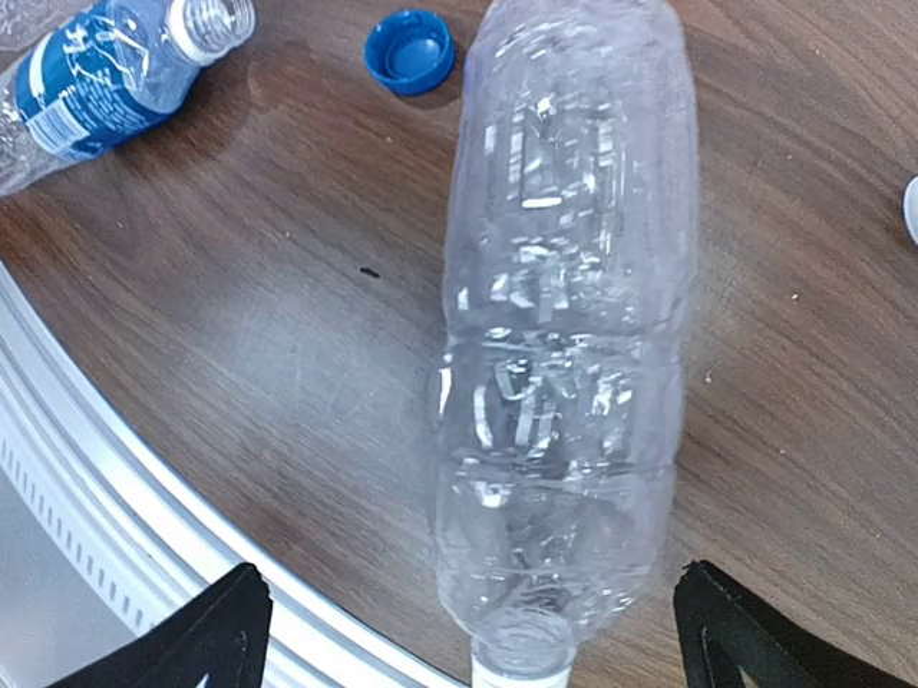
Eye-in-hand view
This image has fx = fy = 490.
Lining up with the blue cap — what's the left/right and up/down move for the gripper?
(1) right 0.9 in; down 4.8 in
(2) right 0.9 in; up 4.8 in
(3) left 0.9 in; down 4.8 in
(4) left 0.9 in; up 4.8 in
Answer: 4
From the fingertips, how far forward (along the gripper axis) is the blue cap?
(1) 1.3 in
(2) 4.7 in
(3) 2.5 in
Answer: 2
